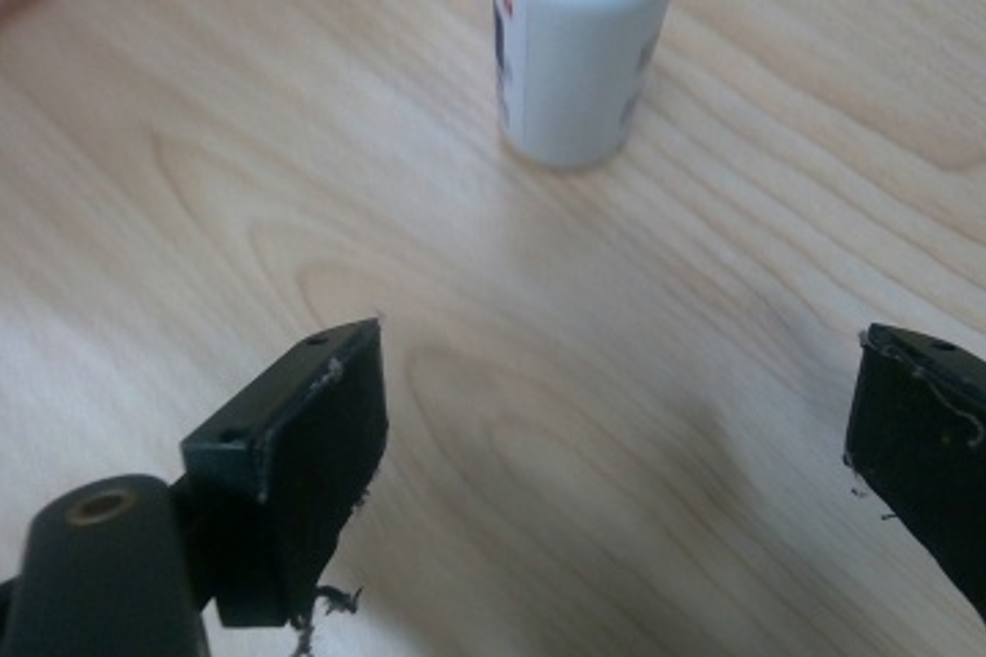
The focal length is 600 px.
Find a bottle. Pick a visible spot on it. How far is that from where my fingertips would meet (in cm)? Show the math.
Where the fingertips would meet: at (604, 362), depth: about 11.2 cm
Bottle: at (576, 75), depth: about 10.8 cm
Ahead = object depth - fingertip depth = 10.8 - 11.2 = -0.4 cm
Right of the fingertips: about -0.5 cm
Down from the fingertips: about -5.3 cm
Straight-line distance = sqrt(ahead^2 + right^2 + down^2) = sqrt((-0.4)^2 + (-0.5)^2 + (-5.3)^2) = 5.3 cm
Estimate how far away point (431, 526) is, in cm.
11.2
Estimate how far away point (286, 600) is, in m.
0.066
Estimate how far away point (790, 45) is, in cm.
15.2
